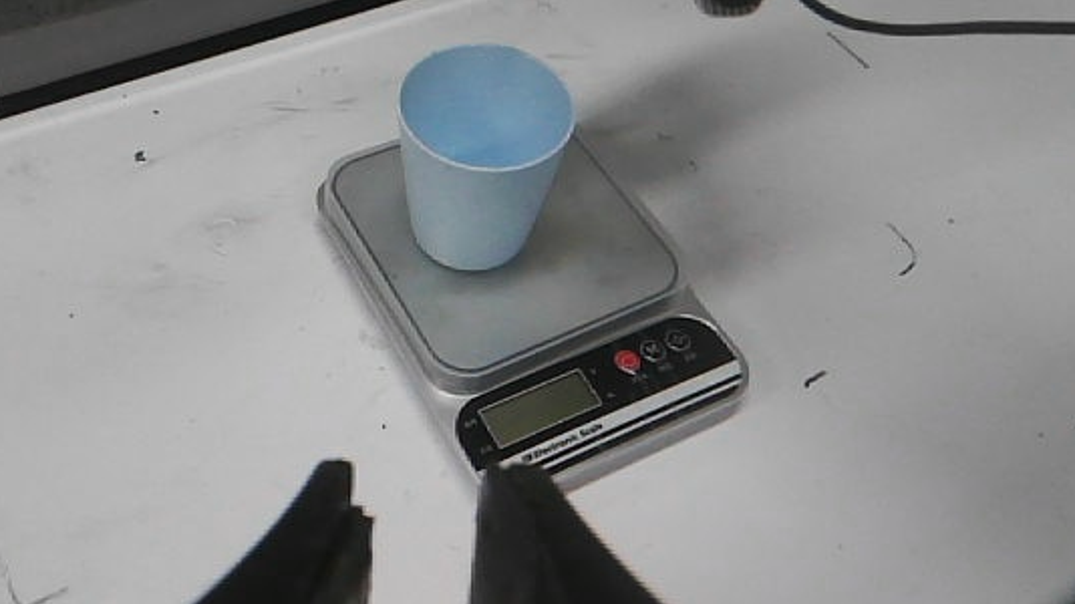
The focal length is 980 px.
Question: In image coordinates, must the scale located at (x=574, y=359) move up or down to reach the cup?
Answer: up

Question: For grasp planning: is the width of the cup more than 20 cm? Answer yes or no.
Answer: no

